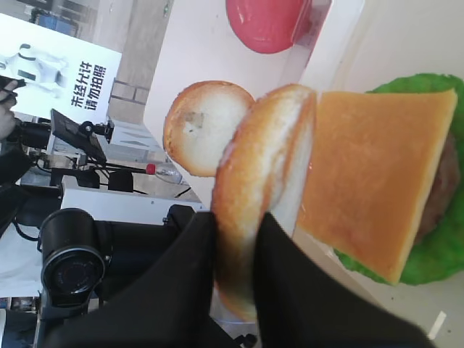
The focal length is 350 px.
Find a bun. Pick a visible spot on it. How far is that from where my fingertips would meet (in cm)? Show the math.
Where the fingertips would meet: pixel (232, 235), depth ≈ 12.2 cm
Bun: pixel (205, 115), depth ≈ 32.1 cm
Ahead = object depth - fingertip depth = 32.1 - 12.2 = 19.9 cm
Right of the fingertips ≈ -2.5 cm
Down from the fingertips ≈ -6.8 cm
Total distance = √(ahead² + right² + down²) = √(19.9² + (-2.5)² + (-6.8)²) = 21.2 cm
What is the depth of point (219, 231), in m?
0.11
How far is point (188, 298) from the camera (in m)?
0.07
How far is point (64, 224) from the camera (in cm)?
41.8
